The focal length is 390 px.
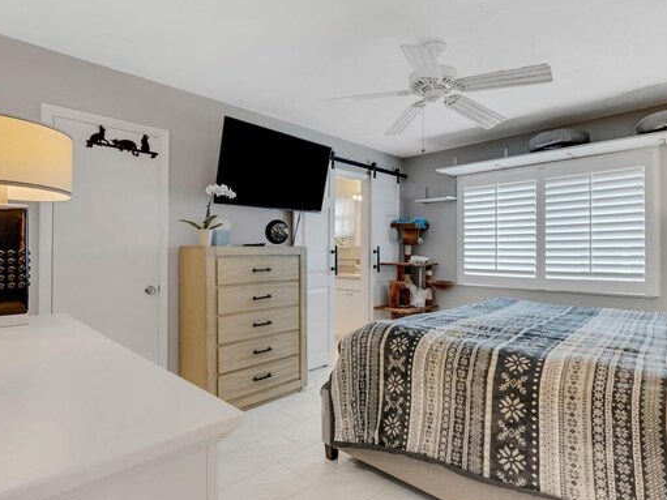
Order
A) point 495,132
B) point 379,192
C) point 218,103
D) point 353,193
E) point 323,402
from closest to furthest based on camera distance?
point 323,402
point 218,103
point 495,132
point 379,192
point 353,193

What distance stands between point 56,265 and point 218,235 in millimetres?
1012

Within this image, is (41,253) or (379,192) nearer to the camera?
(41,253)

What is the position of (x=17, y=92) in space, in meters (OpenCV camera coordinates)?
(-1.87, -0.94, 2.47)

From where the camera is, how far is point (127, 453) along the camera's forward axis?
56 cm

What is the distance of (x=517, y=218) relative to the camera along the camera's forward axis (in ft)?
13.1

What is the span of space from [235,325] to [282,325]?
46 cm

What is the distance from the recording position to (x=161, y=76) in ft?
9.50

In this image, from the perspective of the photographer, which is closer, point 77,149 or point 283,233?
point 77,149

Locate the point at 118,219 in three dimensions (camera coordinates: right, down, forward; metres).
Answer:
(-1.49, -0.21, 2.84)

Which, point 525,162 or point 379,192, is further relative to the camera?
point 379,192

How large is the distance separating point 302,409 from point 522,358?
1987 millimetres

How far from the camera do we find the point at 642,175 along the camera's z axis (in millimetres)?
3182

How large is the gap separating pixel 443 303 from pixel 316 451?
283cm

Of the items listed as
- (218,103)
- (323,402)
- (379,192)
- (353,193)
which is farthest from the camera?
(353,193)

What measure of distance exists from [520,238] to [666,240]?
123cm

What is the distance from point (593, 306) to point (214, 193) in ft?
11.7

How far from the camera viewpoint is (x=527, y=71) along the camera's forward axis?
187cm

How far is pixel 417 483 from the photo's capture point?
6.12 feet

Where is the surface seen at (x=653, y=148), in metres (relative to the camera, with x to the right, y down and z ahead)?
(2.75, -0.88, 3.13)

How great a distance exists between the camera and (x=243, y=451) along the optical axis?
244 cm

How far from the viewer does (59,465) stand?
0.52 metres

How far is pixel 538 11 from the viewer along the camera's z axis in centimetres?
195
